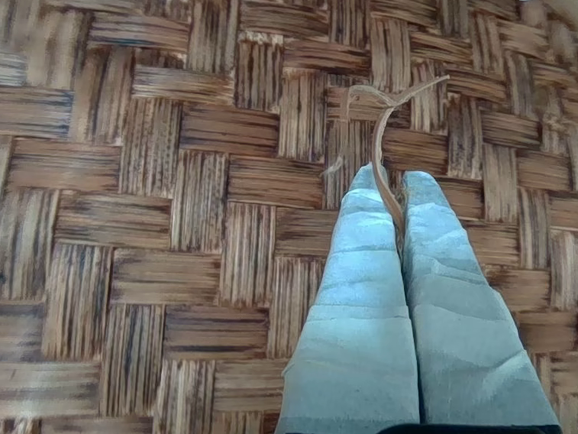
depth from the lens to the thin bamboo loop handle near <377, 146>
6.1 inches.
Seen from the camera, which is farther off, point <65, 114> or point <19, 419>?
Point <65, 114>.
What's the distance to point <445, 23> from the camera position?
6.6 inches.
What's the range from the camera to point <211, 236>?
5.8 inches.
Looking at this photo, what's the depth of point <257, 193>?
5.9 inches.
